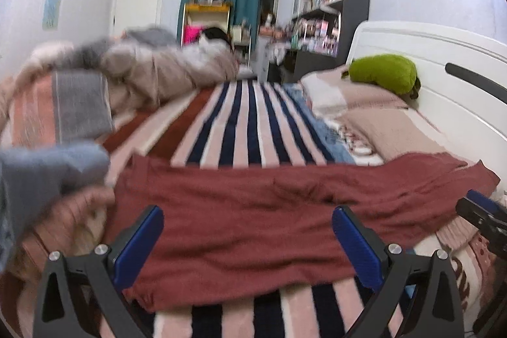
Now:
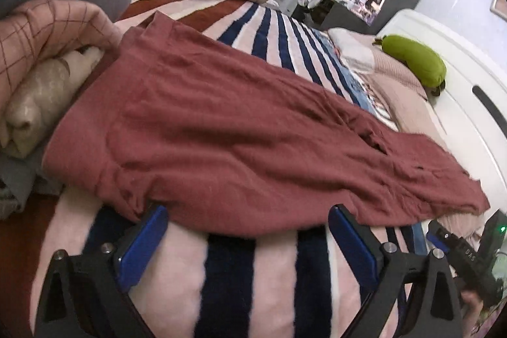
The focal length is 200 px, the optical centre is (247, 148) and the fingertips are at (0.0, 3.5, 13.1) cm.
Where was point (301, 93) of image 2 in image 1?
[254, 192]
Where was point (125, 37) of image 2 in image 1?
[117, 188]
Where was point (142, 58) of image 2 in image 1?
[132, 203]
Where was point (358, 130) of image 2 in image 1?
[320, 197]
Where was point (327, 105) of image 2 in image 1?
[278, 193]
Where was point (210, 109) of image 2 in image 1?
[184, 233]
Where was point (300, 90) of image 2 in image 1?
[252, 191]
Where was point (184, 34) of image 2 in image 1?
[159, 168]
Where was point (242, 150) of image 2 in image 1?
[209, 257]
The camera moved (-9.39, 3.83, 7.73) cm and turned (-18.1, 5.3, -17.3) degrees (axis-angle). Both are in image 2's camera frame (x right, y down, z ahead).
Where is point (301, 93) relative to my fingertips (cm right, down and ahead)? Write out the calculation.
Match in image 1: (254, 192)
Lens distortion: small
Without the rotation = (254, 192) rotated by (18.1, -5.3, 17.3) degrees = (232, 126)
Shift in x = 232 - 301 = -69 px
Pixels from centre = 232 - 247 = -15 px
Depth = (focal length · move right - pixels from centre · move ahead) / shift = (200 · (-9.39) - (-15) · 7.73) / (-69) = (-1878 - (-115.95)) / (-69) = -1762.05 / (-69) = 25.5 cm
Right of the camera ≈ 7.2 cm
Down from the camera ≈ -7.4 cm
Offset = (right, down, depth) - fingertips = (7.2, -7.4, 25.5) - (0.0, 3.5, 13.1) = (7.2, -10.9, 12.4) cm
Between the fingers? no
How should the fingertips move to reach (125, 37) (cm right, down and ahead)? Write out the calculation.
Match in image 1: (117, 188)
Lens distortion: too large to triangulate
Depth ≈ 16.6 cm
Right of the camera ≈ -13.6 cm
Down from the camera ≈ -12.3 cm
Offset = (right, down, depth) - fingertips = (-13.6, -12.3, 16.6) - (0.0, 3.5, 13.1) = (-13.6, -15.8, 3.5) cm
Between the fingers? no
